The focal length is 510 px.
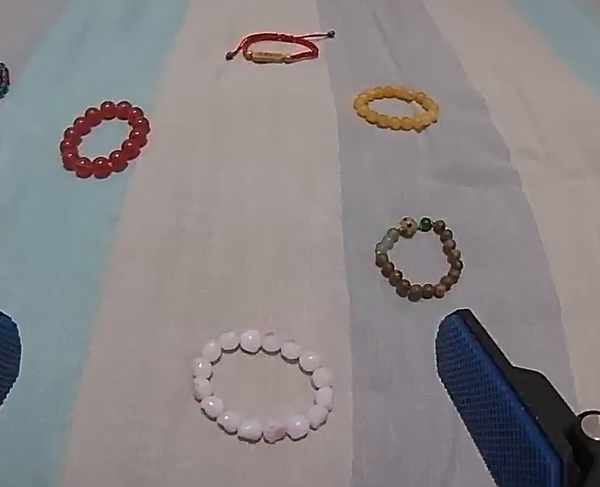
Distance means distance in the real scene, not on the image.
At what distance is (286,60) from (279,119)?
0.285 feet

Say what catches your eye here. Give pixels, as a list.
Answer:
- yellow bead bracelet (394, 107)
- pink bead bracelet (265, 396)
- brown bead bracelet (419, 261)

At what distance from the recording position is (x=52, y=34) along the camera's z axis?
47.2 centimetres

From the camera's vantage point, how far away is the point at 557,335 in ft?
1.000

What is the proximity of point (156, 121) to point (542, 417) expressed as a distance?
0.371 meters

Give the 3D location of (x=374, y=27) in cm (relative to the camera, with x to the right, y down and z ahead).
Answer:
(8.6, -23.1, 51.9)

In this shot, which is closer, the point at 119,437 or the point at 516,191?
the point at 119,437

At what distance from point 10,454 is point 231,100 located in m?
0.317

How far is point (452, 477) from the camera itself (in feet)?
0.823

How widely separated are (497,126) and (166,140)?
0.283 m

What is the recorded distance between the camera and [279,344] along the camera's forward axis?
28.5cm

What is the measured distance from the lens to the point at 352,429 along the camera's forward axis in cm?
26.4

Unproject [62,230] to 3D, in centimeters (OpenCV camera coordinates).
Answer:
(-15.9, -0.6, 32.0)

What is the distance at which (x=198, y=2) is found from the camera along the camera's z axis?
532 millimetres

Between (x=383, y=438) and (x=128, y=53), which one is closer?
(x=383, y=438)

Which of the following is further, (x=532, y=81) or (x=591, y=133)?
(x=532, y=81)

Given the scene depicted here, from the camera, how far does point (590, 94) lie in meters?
0.475

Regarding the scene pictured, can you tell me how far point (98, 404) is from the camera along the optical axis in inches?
10.06
